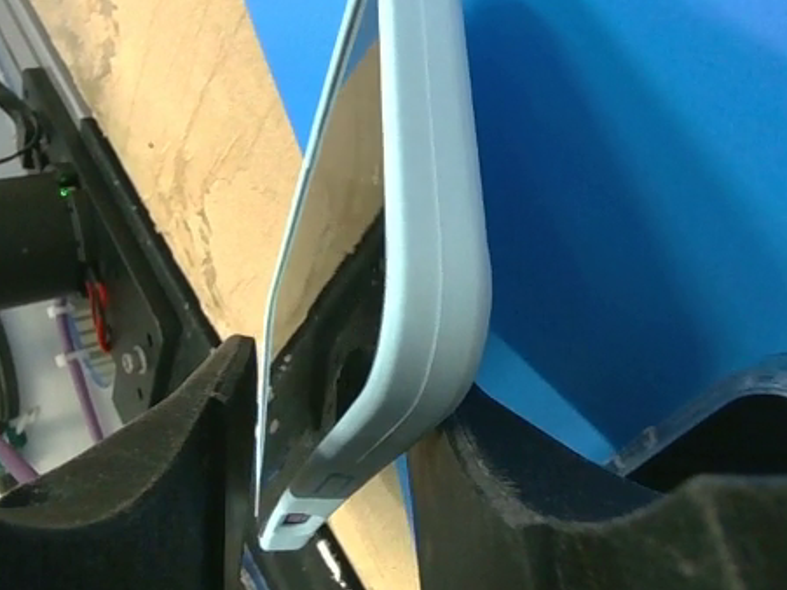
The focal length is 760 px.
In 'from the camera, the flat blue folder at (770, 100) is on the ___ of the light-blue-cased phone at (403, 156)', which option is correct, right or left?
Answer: right
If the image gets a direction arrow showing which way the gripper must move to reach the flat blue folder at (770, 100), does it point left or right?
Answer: right
